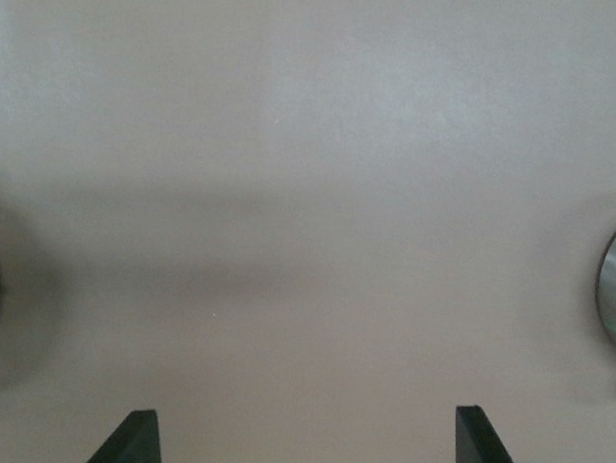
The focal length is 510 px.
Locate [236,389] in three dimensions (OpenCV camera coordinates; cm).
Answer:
(-8.8, 19.6, 63.4)

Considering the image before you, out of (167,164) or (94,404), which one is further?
(94,404)

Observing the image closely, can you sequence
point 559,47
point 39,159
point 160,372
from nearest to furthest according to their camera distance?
point 559,47
point 39,159
point 160,372

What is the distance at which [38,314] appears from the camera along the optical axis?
2.050ft

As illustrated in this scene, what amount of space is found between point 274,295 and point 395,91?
0.275 meters

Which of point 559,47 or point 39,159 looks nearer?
point 559,47

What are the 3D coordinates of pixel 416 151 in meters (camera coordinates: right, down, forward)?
(0.124, -0.091, 0.570)

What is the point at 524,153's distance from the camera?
0.565 m

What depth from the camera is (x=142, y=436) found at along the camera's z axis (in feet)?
0.475

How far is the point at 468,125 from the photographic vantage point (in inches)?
22.12

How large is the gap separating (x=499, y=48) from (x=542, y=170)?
0.147m

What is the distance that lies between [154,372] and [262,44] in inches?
16.13

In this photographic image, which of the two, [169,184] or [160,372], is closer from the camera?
[169,184]

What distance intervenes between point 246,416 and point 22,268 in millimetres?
322

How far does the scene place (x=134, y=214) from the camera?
59.7 cm

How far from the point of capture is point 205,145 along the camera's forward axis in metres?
0.578

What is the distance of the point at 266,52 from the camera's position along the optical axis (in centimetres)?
55.6

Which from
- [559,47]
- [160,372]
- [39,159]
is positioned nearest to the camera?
[559,47]

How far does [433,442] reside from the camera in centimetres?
63.9

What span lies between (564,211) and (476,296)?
145 millimetres

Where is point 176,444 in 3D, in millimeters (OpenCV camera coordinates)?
(-166, 270, 652)

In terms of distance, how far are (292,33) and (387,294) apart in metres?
0.317

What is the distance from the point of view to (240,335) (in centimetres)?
62.0
